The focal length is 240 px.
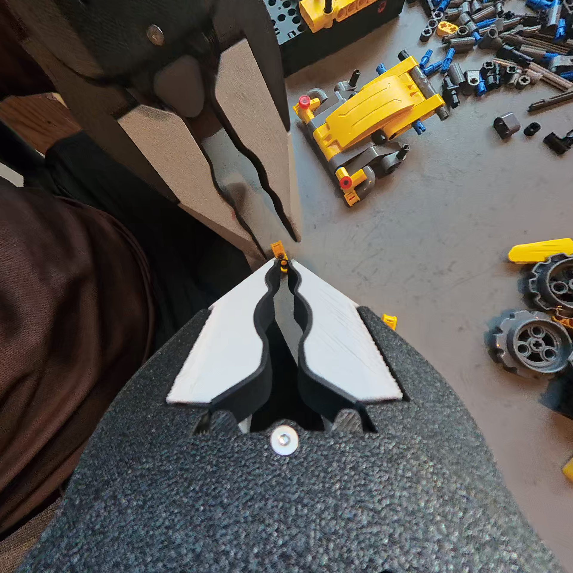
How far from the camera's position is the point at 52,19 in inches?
3.39

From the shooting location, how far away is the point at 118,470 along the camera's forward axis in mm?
50

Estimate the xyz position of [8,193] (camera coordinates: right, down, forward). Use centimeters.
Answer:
(-25.1, -8.4, 21.7)

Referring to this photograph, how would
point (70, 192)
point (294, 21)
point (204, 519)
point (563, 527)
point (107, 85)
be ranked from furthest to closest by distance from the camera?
point (70, 192), point (294, 21), point (563, 527), point (107, 85), point (204, 519)

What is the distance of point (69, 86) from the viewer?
9.7 cm

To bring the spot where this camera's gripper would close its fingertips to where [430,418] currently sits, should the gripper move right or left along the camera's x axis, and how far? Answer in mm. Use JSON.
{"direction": "right", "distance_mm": 36}

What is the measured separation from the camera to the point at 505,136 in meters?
0.168

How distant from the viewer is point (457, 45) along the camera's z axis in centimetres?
17.6

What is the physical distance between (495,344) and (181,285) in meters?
0.317

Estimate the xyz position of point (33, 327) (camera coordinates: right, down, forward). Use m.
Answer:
(-0.186, 0.030, 0.177)

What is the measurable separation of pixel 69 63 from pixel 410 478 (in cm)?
16.8

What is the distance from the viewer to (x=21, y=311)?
175 millimetres

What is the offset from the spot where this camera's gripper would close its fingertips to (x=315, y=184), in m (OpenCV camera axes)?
(0.022, -0.063, 0.028)

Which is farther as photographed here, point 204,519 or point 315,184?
point 315,184

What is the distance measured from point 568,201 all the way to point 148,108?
255 millimetres

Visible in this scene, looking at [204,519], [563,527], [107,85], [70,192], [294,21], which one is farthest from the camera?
[70,192]

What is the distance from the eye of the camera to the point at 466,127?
0.173m

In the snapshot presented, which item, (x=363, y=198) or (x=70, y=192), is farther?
(x=70, y=192)

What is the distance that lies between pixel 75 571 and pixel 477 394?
0.627 feet

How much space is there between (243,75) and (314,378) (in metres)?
0.134

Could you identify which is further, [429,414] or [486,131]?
[486,131]

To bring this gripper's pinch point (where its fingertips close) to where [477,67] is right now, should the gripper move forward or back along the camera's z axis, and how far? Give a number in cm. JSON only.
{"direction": "forward", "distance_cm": 2.5}

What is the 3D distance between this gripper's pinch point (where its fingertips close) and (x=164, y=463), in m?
0.118

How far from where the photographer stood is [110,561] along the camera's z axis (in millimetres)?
37

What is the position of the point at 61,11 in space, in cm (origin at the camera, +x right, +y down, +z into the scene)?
(-8.0, -9.8, 8.6)

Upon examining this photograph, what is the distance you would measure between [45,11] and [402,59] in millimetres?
187

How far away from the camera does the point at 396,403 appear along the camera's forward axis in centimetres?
6.4
